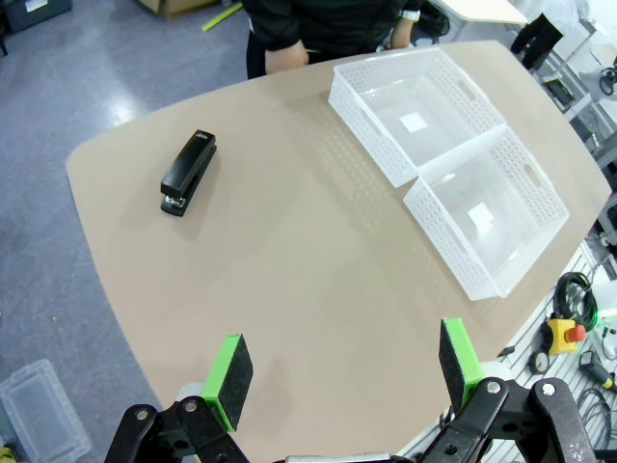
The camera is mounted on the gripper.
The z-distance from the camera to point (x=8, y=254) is 1.123 m.
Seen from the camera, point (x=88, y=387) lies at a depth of 1.040 m.
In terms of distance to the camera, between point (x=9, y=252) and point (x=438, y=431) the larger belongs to point (x=9, y=252).
